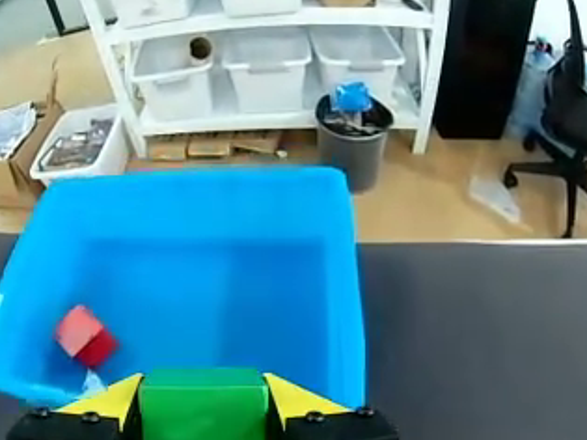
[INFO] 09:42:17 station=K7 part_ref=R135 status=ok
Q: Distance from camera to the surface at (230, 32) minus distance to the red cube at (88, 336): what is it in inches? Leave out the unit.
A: 41.2
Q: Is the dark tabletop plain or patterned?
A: Plain, dark grey
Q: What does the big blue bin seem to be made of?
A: Plastic
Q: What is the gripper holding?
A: It is holding a green block between its jaws.
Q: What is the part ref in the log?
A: R135
